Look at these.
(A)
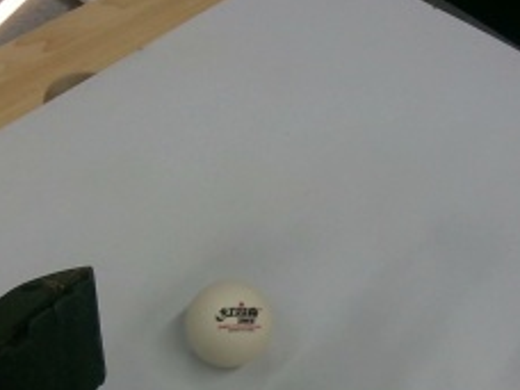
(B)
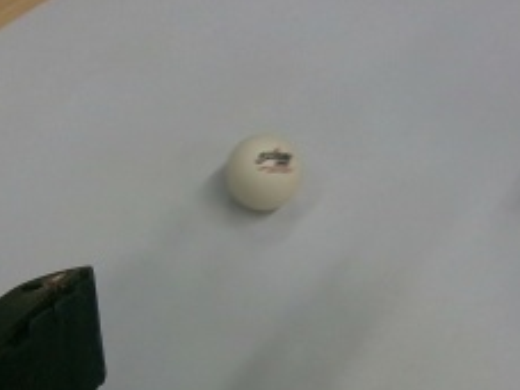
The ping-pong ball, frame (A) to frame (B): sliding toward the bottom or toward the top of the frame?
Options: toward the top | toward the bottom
toward the top

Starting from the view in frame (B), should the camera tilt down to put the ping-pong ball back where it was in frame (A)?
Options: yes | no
no

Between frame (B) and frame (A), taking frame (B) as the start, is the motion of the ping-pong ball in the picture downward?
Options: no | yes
yes

